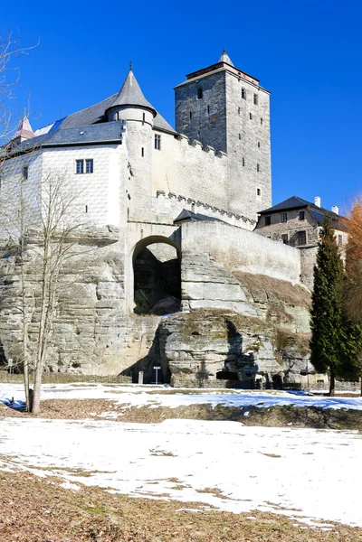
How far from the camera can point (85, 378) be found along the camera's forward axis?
34.3 m

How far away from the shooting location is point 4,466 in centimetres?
957

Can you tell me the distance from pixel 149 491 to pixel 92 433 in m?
7.10

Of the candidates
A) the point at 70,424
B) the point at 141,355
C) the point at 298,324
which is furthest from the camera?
the point at 298,324

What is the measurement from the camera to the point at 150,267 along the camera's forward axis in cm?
4669

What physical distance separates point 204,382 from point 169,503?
25.7m

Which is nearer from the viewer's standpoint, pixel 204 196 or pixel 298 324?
pixel 298 324

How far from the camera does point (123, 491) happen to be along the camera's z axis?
29.5 feet

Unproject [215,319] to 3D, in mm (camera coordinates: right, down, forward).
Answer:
(2210, 3070, 37031)

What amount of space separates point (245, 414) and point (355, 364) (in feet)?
36.9

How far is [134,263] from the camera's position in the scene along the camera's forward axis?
45406mm

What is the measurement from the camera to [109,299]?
1521 inches

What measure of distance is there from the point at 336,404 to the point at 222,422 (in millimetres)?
4440

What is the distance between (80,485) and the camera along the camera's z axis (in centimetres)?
903

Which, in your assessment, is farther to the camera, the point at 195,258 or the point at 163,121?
the point at 163,121

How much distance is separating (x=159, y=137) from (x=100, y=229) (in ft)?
55.4

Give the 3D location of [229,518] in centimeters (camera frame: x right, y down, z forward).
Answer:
(64, 329, 777)

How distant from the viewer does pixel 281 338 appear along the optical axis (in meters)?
38.9

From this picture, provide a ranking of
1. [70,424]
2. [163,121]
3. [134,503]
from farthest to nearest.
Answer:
[163,121]
[70,424]
[134,503]

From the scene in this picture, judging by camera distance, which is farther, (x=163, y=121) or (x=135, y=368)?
(x=163, y=121)

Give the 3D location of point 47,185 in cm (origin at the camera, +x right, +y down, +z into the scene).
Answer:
(-904, -579, 3953)

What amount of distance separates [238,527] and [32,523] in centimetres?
254

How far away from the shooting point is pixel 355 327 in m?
29.8
